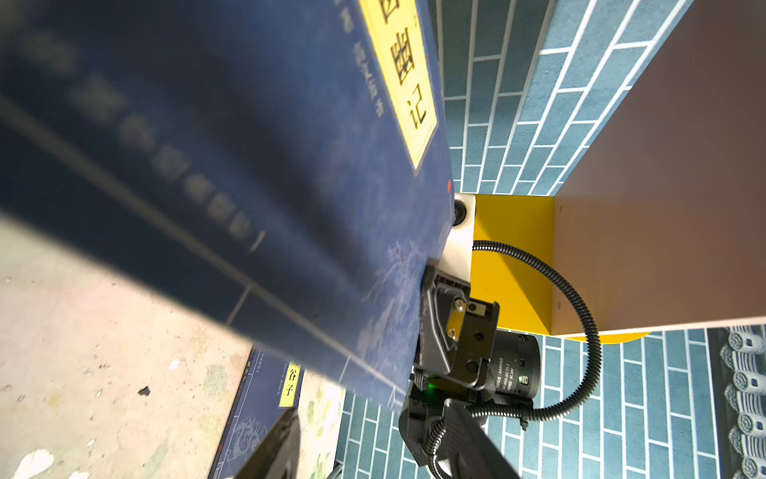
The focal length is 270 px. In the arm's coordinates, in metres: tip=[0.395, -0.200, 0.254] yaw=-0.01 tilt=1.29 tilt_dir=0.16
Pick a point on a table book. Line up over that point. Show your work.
Table book: pixel (266, 398)
Where the gripper would land: left of the image
Error right in the image ≈ 0.194 m
Error up in the image ≈ -0.231 m
Image right, in the arm's axes = (cos(yaw), sin(yaw)) = (cos(-0.01), sin(-0.01)) = (1.000, -0.010)
Image up, in the arm's axes = (-sin(yaw), cos(yaw)) = (0.010, 1.000)
Move = error right × image right + error up × image up = 0.194 × (1.000, -0.010) + (-0.231) × (0.010, 1.000) = (0.192, -0.233) m
New position = tip + move = (0.395, -0.200) + (0.192, -0.233) = (0.587, -0.433) m
Length of the move = √(0.192² + (-0.233)²) = 0.302 m
Lined up already (within 0.02 m)? 0.302 ≥ 0.02, so no
